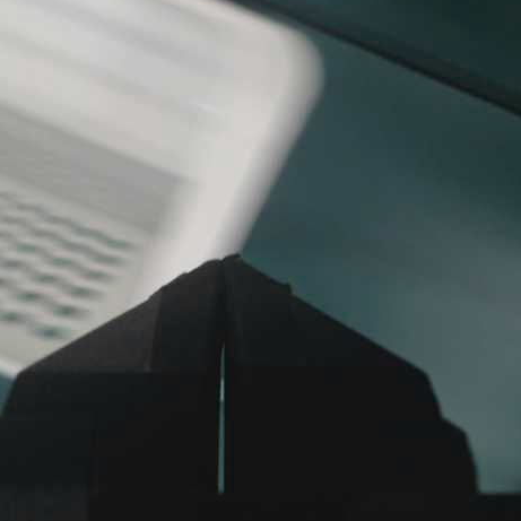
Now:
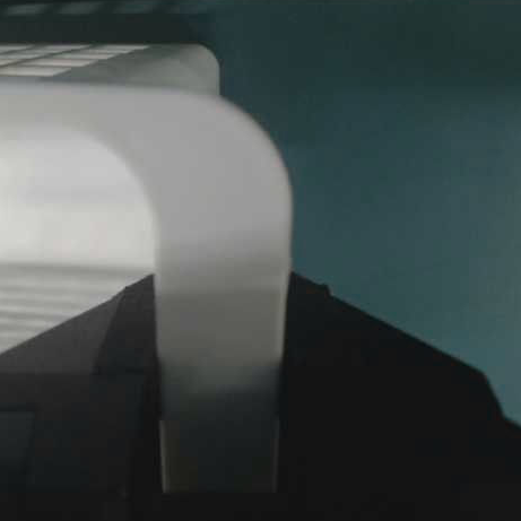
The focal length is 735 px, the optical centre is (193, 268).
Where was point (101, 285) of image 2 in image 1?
[117, 155]
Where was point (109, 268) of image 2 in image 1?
[126, 147]
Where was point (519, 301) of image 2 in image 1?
[362, 262]
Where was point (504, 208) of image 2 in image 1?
[374, 201]
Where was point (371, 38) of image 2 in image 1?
[338, 71]
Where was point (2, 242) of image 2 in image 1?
[65, 103]
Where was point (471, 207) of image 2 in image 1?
[356, 193]
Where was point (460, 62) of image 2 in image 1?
[381, 105]
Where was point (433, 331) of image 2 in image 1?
[306, 263]
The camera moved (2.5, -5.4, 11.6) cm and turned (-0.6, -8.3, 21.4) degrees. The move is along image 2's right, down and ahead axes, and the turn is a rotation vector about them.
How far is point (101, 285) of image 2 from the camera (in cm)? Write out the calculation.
In image 1: (117, 155)
Lens distortion: small
With the camera's turn undone = (117, 155) rotated by (0.6, 8.3, -21.4) degrees = (184, 164)
Parallax in y = 164 - 285 = -121 px
Pixels from centre = 164 - 268 = -104 px
Depth = (focal length * move down - pixels from centre * move ahead) / parallax = (735 * (-5.4) - (-104) * 11.6) / (-121) = (-3969 - (-1206.4)) / (-121) = -2762.6 / (-121) = 22.8 cm
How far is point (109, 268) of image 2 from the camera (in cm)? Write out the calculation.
In image 1: (126, 147)
Lens distortion: small
With the camera's turn undone = (126, 147) rotated by (0.6, 8.3, -21.4) degrees = (189, 153)
Parallax in y = 153 - 268 = -115 px
Pixels from centre = 153 - 268 = -115 px
Depth = (focal length * move down - pixels from centre * move ahead) / parallax = (735 * (-5.4) - (-115) * 11.6) / (-115) = (-3969 - (-1334)) / (-115) = -2635 / (-115) = 22.9 cm
